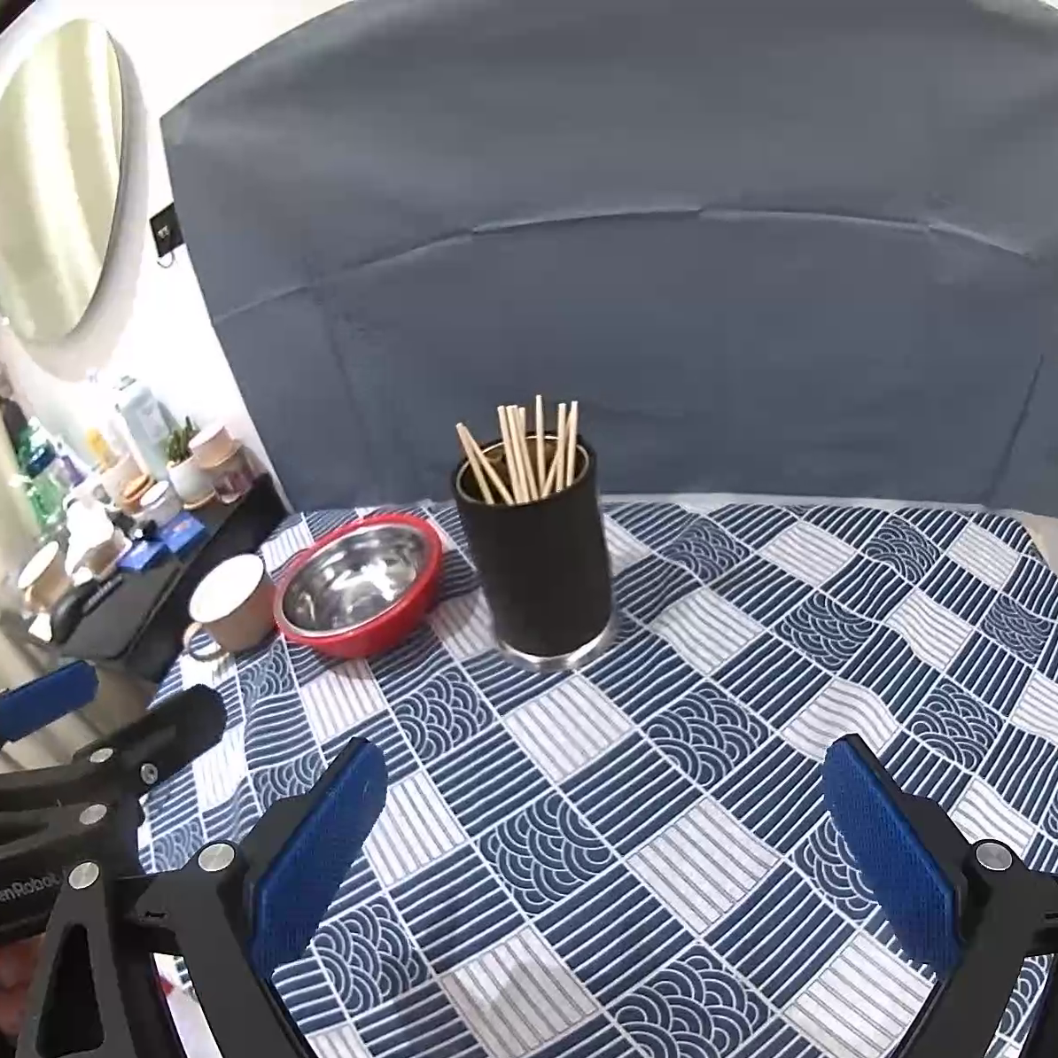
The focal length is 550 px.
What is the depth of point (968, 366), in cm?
42.0
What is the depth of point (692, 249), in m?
0.409
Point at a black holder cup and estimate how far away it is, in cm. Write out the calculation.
Pixel: (542, 557)
Opposite edges: (478, 569), (606, 549)
Size in the image = sqrt((606 - 478)^2 + (569 - 549)^2) = 130 px
Real size: about 9.9 cm
Depth = focal length * real size / size in the image = 550 * 9.9 / 130 = 41.9 cm
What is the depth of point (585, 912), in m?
0.306
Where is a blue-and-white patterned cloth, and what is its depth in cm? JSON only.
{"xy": [606, 906], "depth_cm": 30.8}
